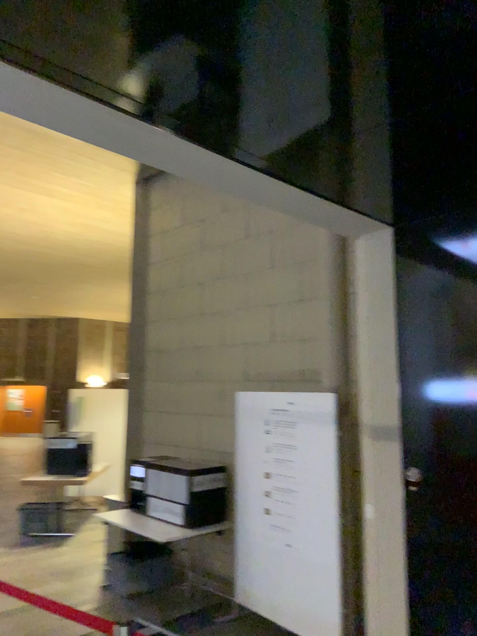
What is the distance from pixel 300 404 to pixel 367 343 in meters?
1.02

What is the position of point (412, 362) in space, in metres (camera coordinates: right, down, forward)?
(1.07, 0.31, 3.22)

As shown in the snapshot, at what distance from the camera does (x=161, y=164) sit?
7.99 feet

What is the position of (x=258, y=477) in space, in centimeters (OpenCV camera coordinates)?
(19, 148, 470)

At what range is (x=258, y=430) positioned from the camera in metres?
4.75

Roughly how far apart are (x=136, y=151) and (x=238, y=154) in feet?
1.50

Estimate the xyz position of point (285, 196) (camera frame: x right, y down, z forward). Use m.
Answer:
(0.25, -0.60, 2.78)

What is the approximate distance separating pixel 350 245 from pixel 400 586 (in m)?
2.40

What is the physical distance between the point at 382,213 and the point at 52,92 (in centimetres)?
229

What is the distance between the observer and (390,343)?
336 cm

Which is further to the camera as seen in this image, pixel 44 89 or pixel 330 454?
pixel 330 454

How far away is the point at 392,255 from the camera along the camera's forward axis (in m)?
3.42

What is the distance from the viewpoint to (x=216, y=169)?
250cm

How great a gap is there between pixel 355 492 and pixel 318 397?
2.43ft

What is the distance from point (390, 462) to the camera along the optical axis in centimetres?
327

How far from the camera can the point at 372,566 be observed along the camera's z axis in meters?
3.44

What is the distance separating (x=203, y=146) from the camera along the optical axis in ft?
7.38

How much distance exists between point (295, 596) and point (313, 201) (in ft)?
10.2

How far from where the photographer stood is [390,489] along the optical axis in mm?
3258
